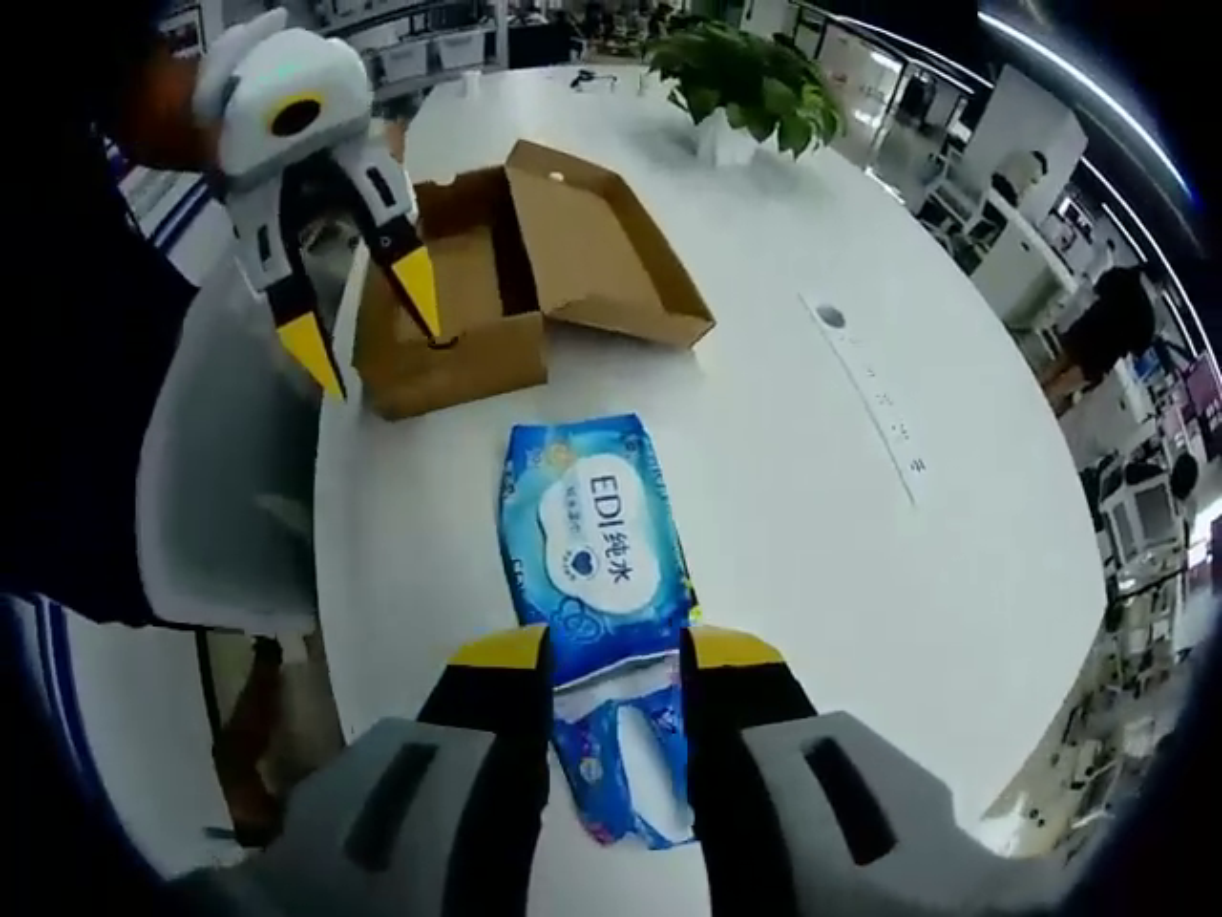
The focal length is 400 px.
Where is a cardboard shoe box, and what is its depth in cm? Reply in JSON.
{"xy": [537, 237], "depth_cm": 33.3}
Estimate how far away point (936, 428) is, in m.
0.375
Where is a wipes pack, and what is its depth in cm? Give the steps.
Pixel: (596, 572)
Edges: (507, 565), (671, 520)
Span in the image = sqrt((671 - 507)**2 + (565 - 520)**2) = 170 px
Actual span ~ 11.5 cm
Depth = focal length * actual span / span in the image = 400 * 11.5 / 170 = 27.1 cm
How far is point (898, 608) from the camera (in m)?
0.281
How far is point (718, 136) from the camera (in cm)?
55.9
